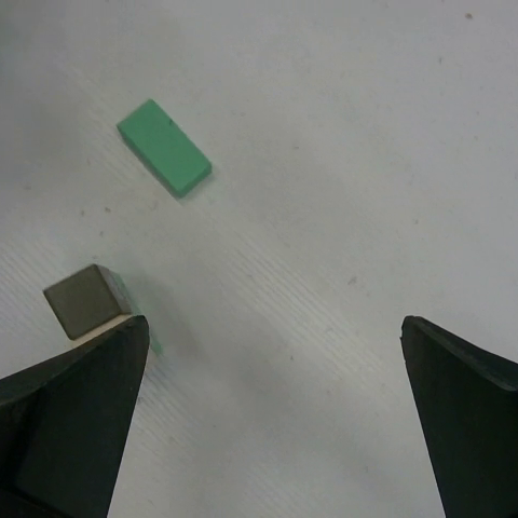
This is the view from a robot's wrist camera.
1. If the photo is revealed on screen with an upward wipe, which of the green block at (149, 132) or the small grey-topped block at (86, 299) shows up first?
the small grey-topped block
2. Measuring x from the photo's centre, increasing to the right, is the green block at (149, 132)'s horizontal error positive or negative?
negative
